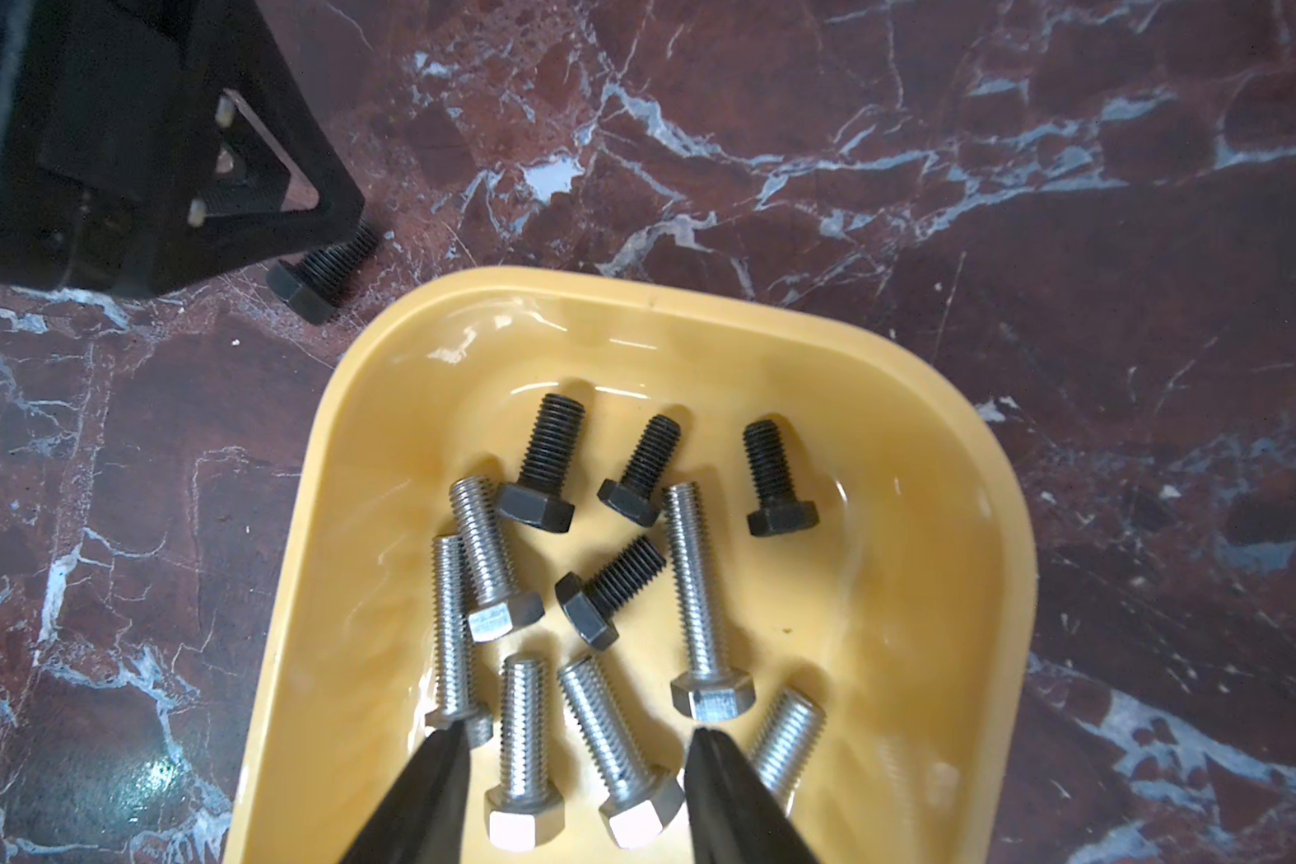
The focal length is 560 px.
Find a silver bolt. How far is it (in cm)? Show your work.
Pixel: (506, 611)
Opposite edges: (464, 478), (511, 632)
Size in pixels = √((511 − 464)² + (632 − 478)²) = 161 px
Physical size ≈ 4.9 cm
Depth = focal length × physical size ÷ size in pixels = 560 × 4.9 ÷ 161 = 17.0 cm
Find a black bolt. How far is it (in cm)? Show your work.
Pixel: (627, 495)
Opposite edges: (621, 514), (677, 424)
Size in pixels = √((677 − 621)² + (514 − 424)²) = 106 px
Physical size ≈ 3.2 cm
Depth = focal length × physical size ÷ size in pixels = 560 × 3.2 ÷ 106 = 16.9 cm
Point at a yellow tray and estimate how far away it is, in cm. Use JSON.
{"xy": [880, 608], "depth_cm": 15.7}
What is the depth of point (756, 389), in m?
0.17
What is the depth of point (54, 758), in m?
0.24
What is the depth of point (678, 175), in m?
0.19
